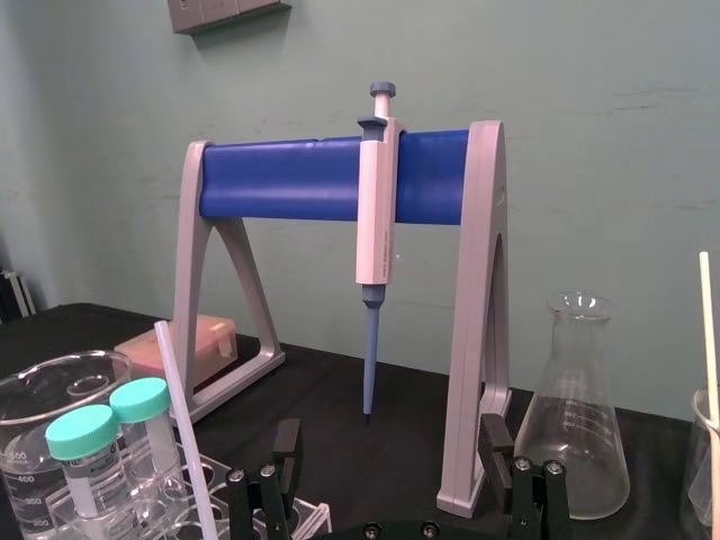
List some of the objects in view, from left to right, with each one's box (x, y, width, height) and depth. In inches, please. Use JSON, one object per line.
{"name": "small glass beaker", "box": [0, 351, 130, 189], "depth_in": 12.9}
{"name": "white plastic stick", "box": [154, 321, 63, 219], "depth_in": 9.5}
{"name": "blue pipette stand", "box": [173, 122, 337, 394], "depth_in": 12.5}
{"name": "white micropipette", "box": [356, 82, 47, 339], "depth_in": 12.1}
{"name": "glass erlenmeyer flask", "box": [515, 291, 115, 229], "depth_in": 11.7}
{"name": "small glass beaker", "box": [680, 388, 32, 152], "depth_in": 11.5}

